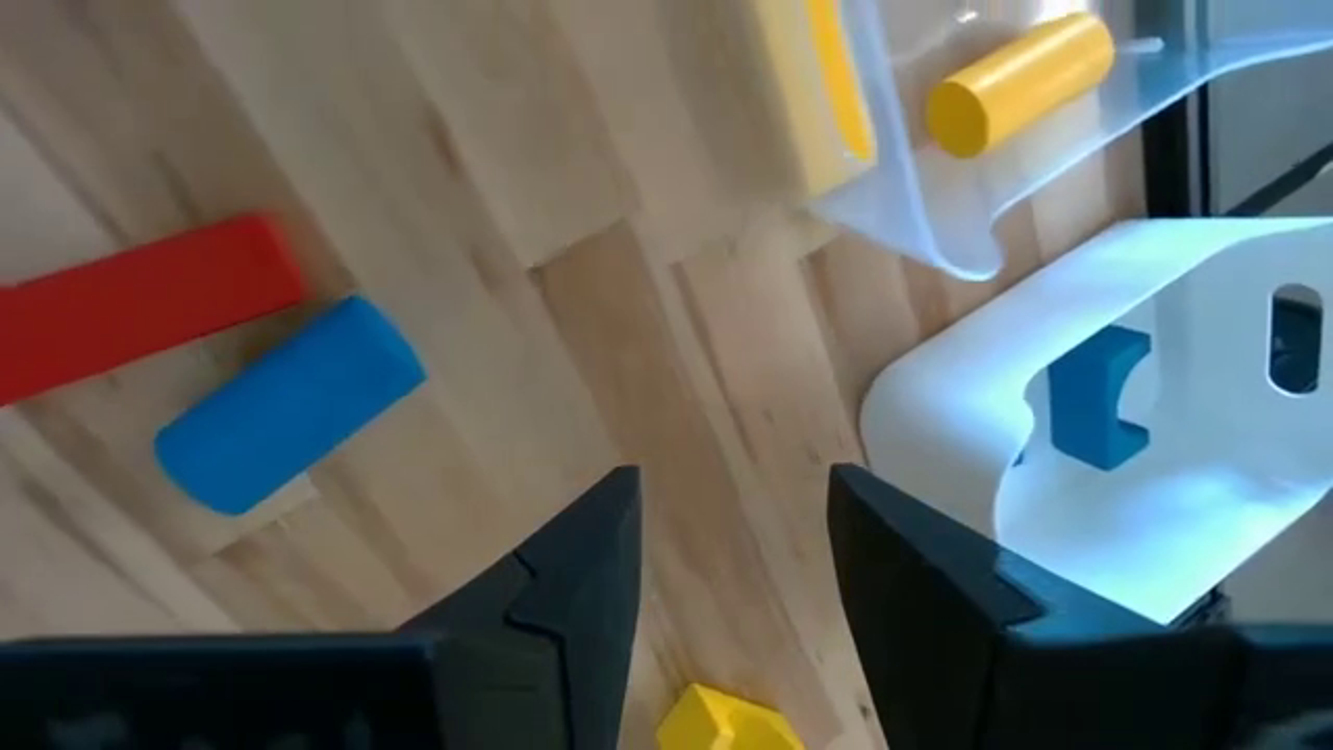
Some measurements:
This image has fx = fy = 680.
Query: If the wrist camera rolled 180 degrees about its lens axis, on which side of the yellow cylinder seen at x=1052, y=63 would the red block seen at x=196, y=282 appear, right or left?
Result: right
Query: Should the operator aim the camera further right or left to push the red block seen at x=196, y=282 out of the frame sooner?
Result: right
Query: From the camera's view, which way should the yellow cylinder seen at x=1052, y=63 be slid if it is meant to get closer to the blue block seen at x=257, y=434 sideways: left or right?
Result: left
Query: Trimming the picture strip by strip from its bottom, does the yellow cylinder seen at x=1052, y=63 survive longer than the red block seen at x=196, y=282?
Result: yes
